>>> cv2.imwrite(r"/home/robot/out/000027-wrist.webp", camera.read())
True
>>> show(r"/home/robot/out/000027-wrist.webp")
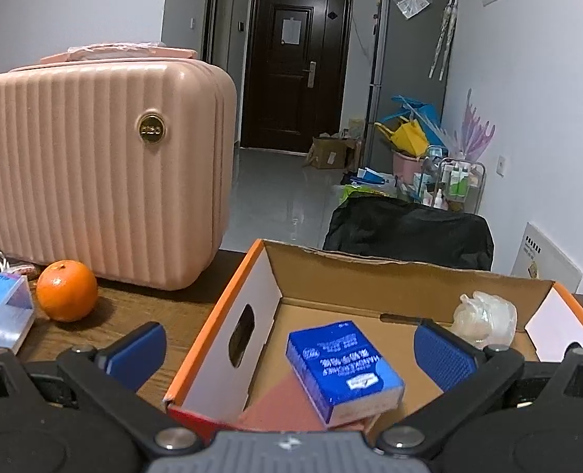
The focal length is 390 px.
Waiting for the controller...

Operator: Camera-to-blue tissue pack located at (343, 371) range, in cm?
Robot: approx. 24 centimeters
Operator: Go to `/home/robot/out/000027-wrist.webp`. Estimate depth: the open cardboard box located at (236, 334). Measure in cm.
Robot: approx. 29 centimeters
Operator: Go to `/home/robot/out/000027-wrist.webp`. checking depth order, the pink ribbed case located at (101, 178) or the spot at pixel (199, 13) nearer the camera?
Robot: the pink ribbed case located at (101, 178)
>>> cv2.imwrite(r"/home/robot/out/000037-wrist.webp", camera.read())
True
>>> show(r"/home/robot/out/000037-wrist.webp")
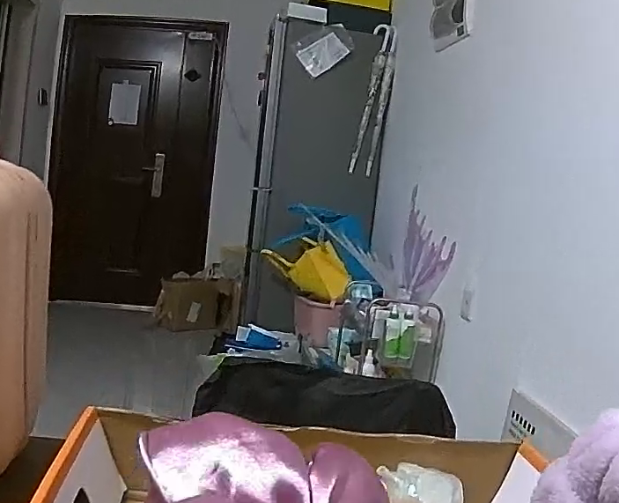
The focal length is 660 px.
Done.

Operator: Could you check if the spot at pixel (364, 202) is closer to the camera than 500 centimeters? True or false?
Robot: true
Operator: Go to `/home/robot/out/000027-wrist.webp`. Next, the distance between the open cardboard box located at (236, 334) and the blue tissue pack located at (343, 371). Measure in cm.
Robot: approx. 9 centimeters
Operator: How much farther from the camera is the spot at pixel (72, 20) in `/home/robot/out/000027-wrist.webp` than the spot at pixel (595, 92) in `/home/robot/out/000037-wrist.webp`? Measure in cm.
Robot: 88 centimeters
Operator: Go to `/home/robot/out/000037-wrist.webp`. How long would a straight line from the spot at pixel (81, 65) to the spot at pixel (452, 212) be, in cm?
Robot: approx. 341 centimeters
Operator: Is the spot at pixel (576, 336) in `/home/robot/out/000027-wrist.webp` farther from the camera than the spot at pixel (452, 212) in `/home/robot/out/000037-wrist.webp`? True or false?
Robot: false
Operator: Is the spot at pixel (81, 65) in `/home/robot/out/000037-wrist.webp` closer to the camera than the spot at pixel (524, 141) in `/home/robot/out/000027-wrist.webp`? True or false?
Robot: false
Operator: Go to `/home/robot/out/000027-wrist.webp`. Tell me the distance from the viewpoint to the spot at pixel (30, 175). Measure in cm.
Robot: approx. 35 centimeters
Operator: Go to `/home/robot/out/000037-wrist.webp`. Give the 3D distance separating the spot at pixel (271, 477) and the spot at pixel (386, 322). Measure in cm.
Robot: approx. 185 centimeters
